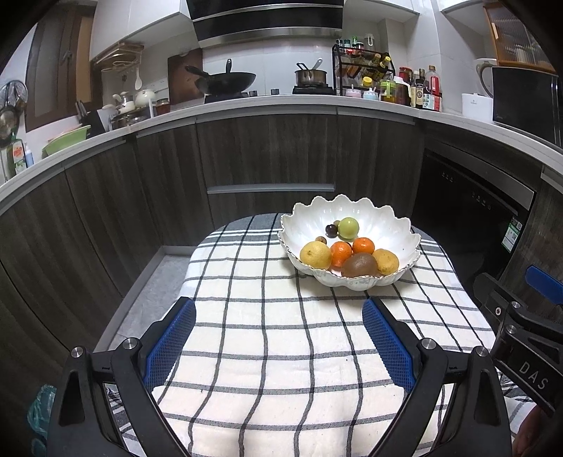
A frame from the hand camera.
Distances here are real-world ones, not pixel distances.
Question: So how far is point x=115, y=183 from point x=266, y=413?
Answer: 1035mm

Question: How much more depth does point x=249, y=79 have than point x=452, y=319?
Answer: 615mm

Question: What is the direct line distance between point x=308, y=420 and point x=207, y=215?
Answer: 1008mm

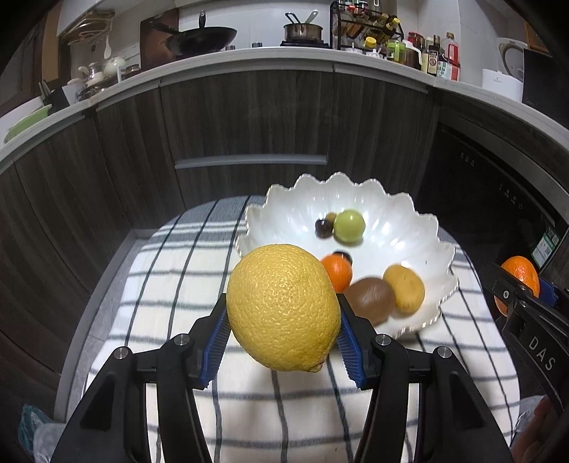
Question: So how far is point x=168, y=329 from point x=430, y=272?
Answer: 347mm

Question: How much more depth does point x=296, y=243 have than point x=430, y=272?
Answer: 78mm

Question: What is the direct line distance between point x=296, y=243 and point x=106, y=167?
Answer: 981mm

